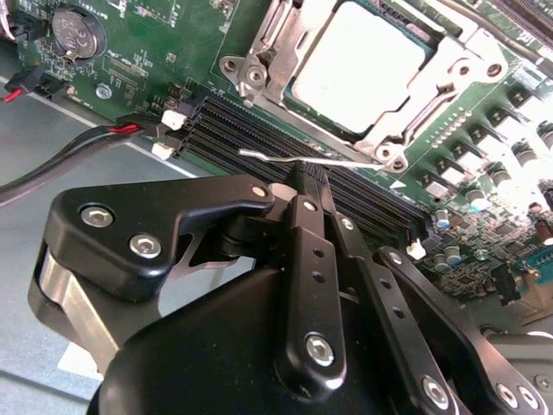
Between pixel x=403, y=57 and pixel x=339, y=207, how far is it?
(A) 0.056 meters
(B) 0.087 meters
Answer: (B)
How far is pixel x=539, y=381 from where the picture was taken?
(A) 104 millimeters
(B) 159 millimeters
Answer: (B)
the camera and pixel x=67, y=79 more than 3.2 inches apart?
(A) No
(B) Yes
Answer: (B)
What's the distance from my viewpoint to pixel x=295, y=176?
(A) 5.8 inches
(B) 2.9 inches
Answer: (A)
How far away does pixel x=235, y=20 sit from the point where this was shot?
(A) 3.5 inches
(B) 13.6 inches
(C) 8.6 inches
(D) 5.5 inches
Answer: (D)
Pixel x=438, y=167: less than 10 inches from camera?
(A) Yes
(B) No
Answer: (A)
